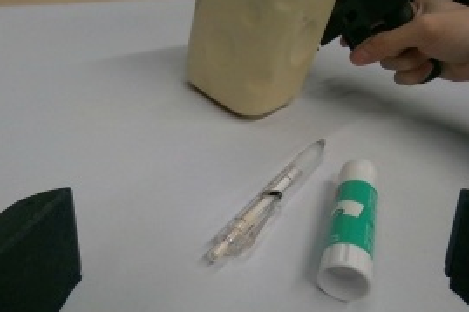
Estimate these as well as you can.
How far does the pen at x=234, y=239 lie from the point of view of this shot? 0.196 m or so.
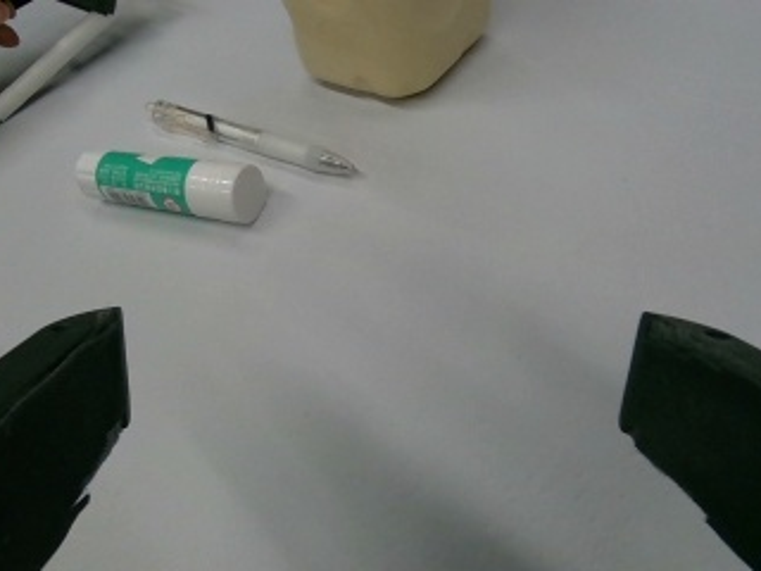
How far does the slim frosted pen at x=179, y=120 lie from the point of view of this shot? 0.285 m or so.
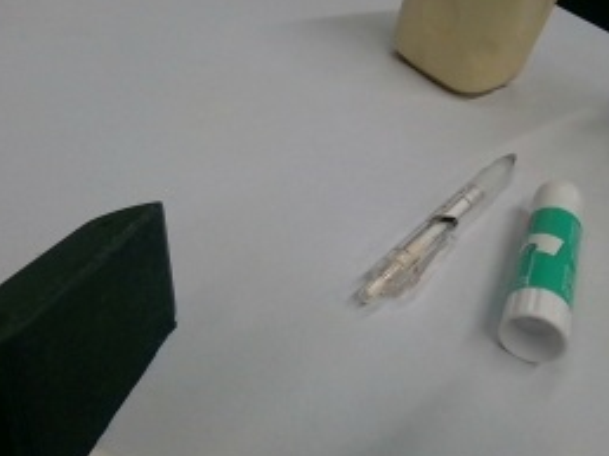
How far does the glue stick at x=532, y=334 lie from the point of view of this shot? 0.190 m or so.
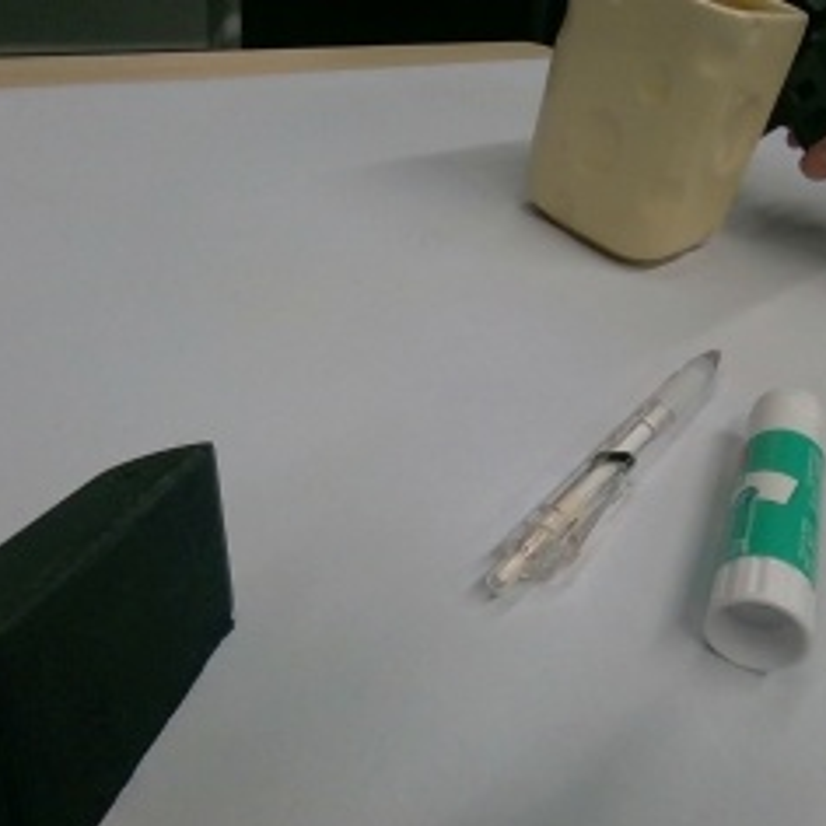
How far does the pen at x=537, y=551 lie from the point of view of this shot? 0.196 m or so.
